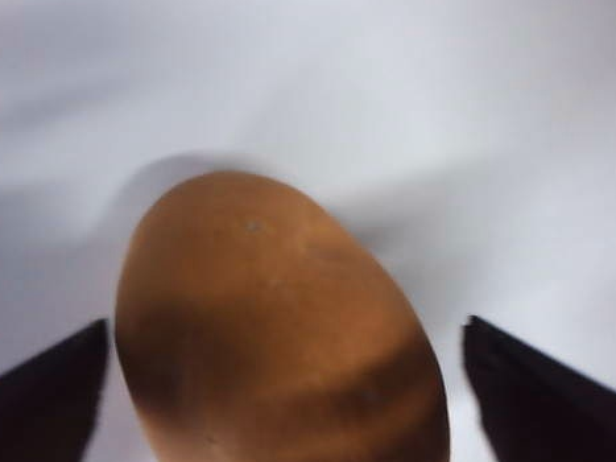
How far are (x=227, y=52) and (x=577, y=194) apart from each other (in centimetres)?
12.4

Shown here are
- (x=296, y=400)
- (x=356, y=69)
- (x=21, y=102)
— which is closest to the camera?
(x=296, y=400)

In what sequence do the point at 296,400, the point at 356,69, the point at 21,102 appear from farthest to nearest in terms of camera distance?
the point at 356,69 → the point at 21,102 → the point at 296,400

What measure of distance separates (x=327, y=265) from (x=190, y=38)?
0.100 m

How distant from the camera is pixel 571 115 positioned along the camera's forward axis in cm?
20.5

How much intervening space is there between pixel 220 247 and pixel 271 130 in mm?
78

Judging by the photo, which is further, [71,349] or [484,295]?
[484,295]

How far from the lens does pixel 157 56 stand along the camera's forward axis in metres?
0.180

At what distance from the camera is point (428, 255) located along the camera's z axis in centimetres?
19.2

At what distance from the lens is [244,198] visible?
5.32 inches

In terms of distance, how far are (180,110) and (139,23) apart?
2.9cm

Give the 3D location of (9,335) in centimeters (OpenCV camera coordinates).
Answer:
(-8.3, 2.9, 16.5)

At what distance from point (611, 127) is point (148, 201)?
15.6 centimetres

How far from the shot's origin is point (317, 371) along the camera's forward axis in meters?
0.104

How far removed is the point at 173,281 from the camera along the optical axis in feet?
0.373

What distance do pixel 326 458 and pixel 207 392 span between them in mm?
23

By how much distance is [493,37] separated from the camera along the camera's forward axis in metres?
0.203

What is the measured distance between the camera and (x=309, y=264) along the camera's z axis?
11.6 cm

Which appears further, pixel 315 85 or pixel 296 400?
pixel 315 85

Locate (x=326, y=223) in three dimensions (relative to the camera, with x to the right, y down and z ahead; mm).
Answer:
(5, -2, 153)

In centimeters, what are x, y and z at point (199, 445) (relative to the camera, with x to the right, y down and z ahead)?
(-1.9, 3.7, 10.5)

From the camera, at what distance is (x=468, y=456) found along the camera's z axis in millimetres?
181

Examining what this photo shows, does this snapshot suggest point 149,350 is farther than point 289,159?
No
